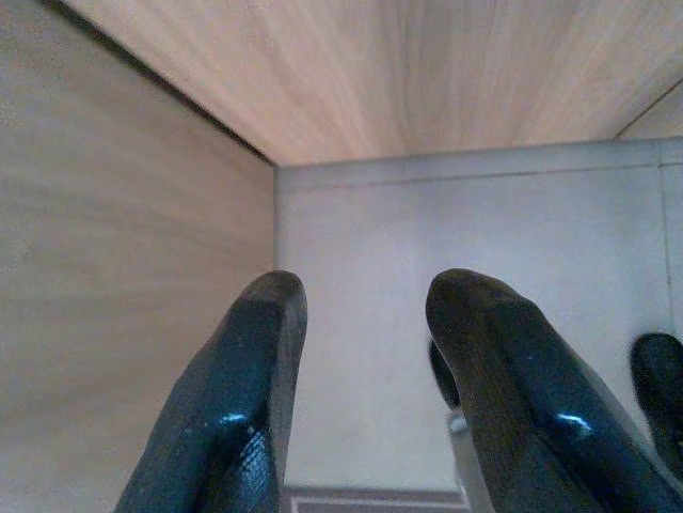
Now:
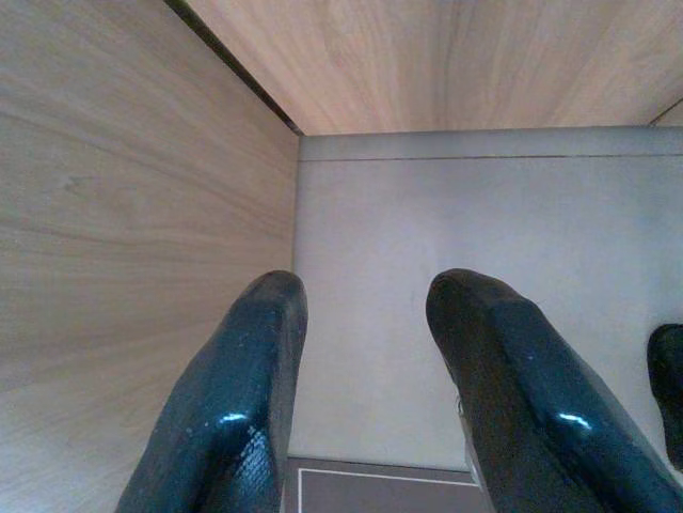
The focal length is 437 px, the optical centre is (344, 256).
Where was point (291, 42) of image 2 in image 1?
[250, 87]
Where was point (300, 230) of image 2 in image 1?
[281, 260]
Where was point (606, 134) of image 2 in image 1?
[575, 148]
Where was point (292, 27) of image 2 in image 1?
[249, 74]
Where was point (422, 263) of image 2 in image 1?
[402, 286]
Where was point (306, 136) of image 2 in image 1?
[281, 167]
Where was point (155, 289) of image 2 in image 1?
[124, 341]
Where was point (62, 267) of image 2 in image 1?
[22, 335]
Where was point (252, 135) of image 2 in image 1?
[222, 174]
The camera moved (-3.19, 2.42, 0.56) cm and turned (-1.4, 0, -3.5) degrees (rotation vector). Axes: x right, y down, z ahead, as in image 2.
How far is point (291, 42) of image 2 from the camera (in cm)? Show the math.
Same point in image 1: (250, 87)
Lens distortion: small
Without the rotation = (250, 87) rotated by (1.4, 0, 3.5) degrees = (260, 69)
Disparity in x = 260 - 291 = -31 px
Pixels from centre = 260 - 344 = -84 px
Depth = (focal length * move right - pixels from centre * move ahead) / disparity = (437 * (-3.19) - (-84) * 0.56) / (-31) = (-1394.03 - (-47.04)) / (-31) = -1346.99 / (-31) = 43.5 cm
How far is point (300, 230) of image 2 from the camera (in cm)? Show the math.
Same point in image 1: (281, 260)
Lens distortion: small
Without the rotation = (281, 260) rotated by (1.4, 0, 3.5) degrees = (281, 245)
Disparity in x = 281 - 300 = -19 px
Pixels from centre = 281 - 344 = -63 px
Depth = (focal length * move right - pixels from centre * move ahead) / disparity = (437 * (-3.19) - (-63) * 0.56) / (-19) = (-1394.03 - (-35.28)) / (-19) = -1358.75 / (-19) = 71.5 cm
